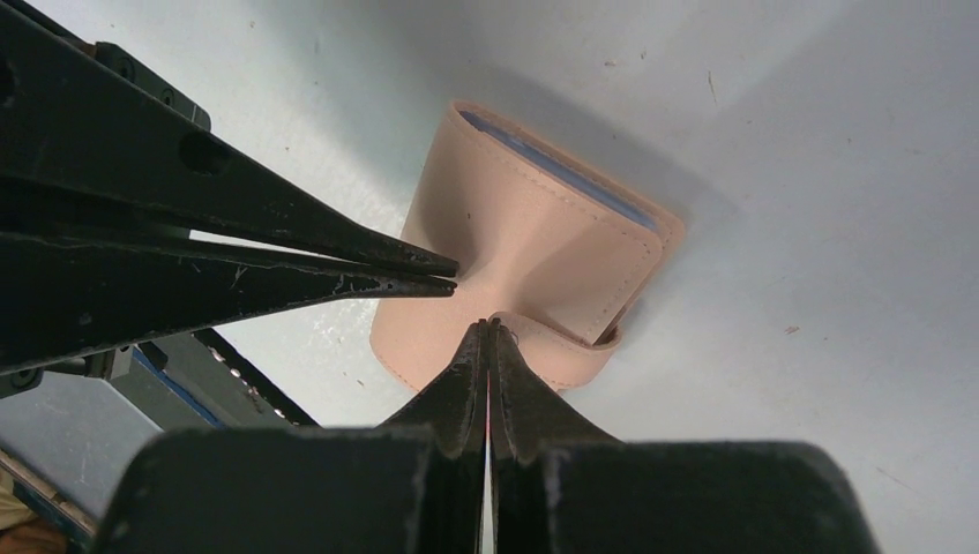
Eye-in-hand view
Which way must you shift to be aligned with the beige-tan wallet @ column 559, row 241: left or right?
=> right
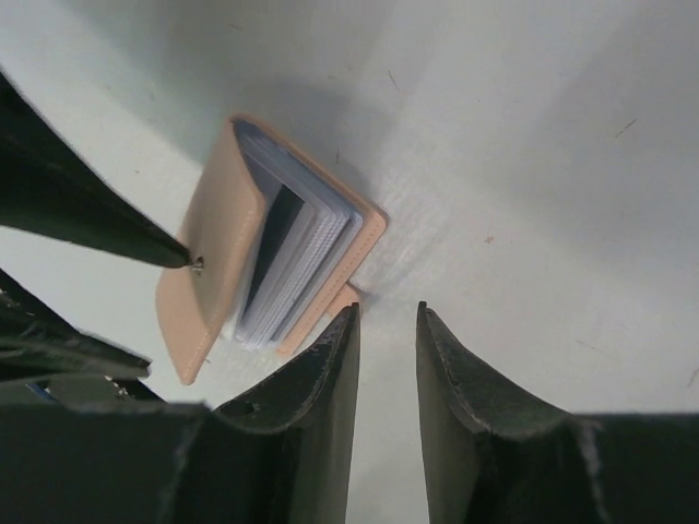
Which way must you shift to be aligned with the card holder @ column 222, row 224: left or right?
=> left
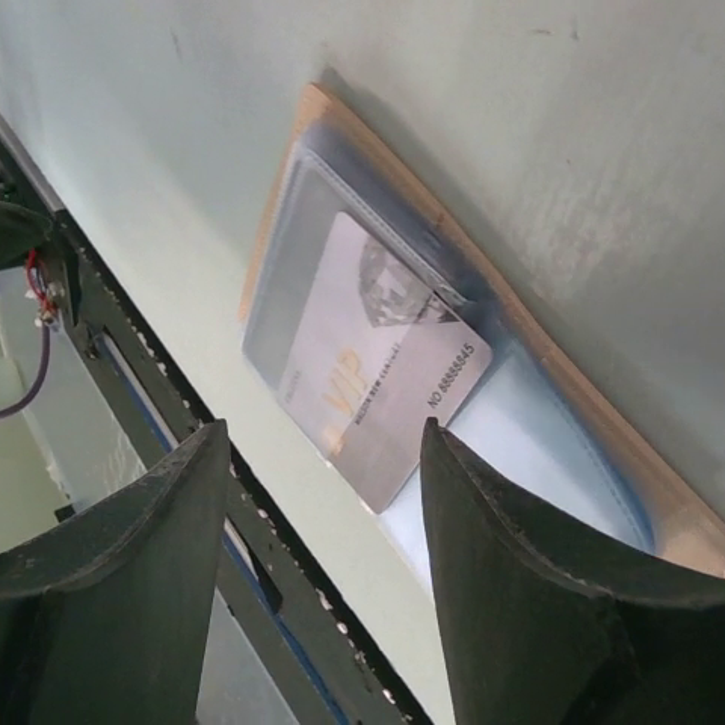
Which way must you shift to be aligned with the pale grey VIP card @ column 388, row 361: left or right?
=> right
